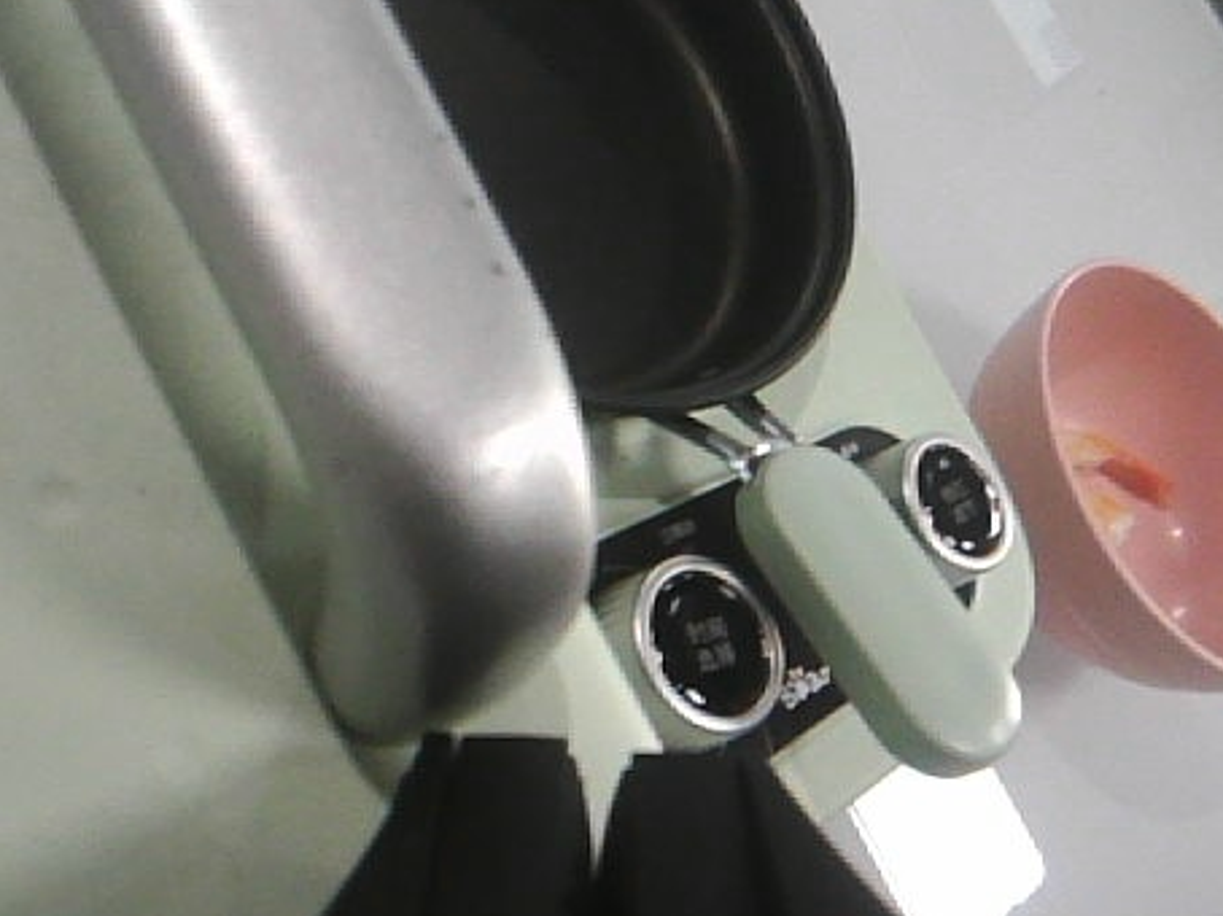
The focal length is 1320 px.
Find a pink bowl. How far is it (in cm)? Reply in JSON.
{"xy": [1146, 443], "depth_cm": 43.8}
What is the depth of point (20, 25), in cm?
12.8
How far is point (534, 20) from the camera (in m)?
0.288
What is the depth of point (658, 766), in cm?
11.0
